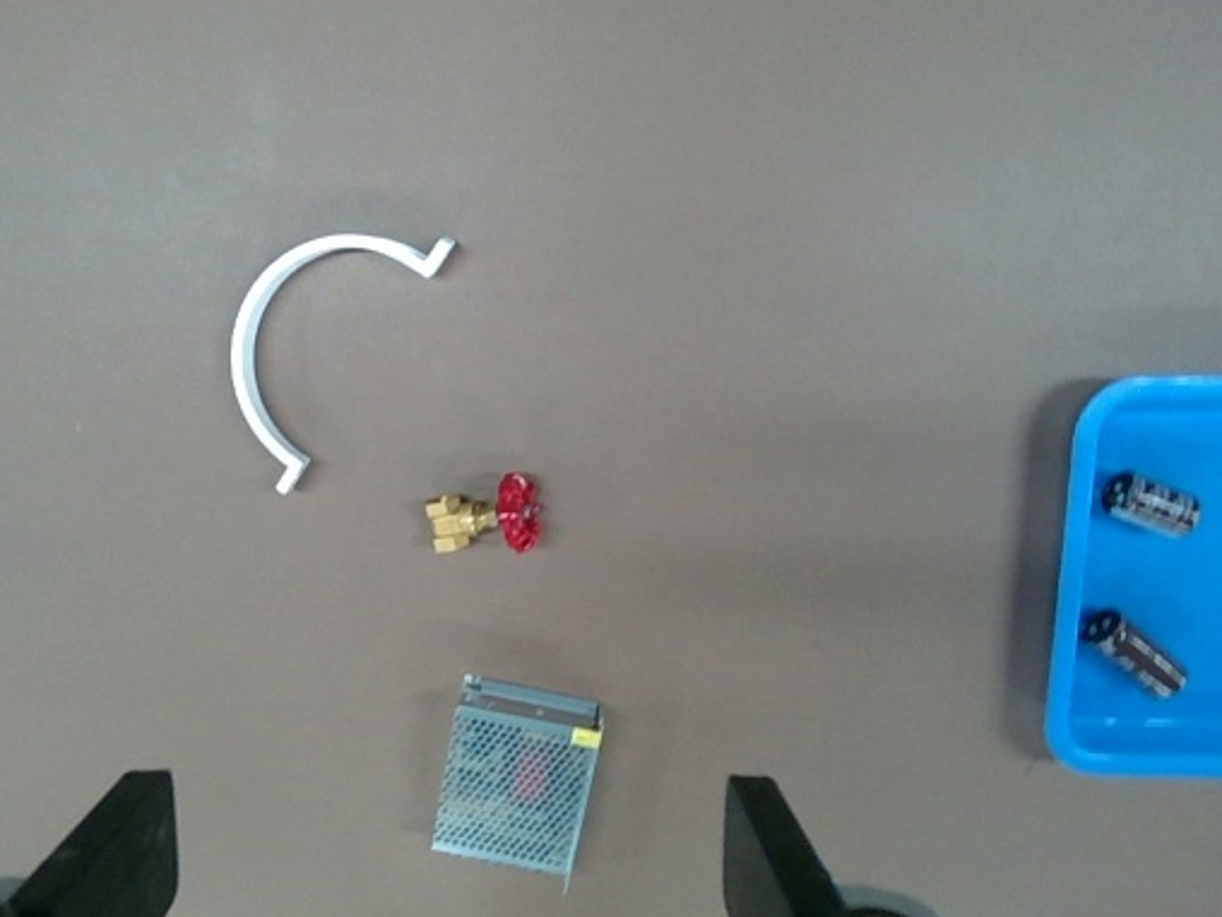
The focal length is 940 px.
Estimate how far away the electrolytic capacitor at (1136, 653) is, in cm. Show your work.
Physical size ≈ 7.1 cm
Endpoints: (1088, 616), (1179, 687)
Size in the image = sqrt((1179 - 1088)^2 + (687 - 616)^2) = 115 px
Depth = focal length * physical size / size in the image = 940 * 7.1 / 115 = 58.0 cm
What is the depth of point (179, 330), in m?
0.63
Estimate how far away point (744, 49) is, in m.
0.58
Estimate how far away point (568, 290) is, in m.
0.61
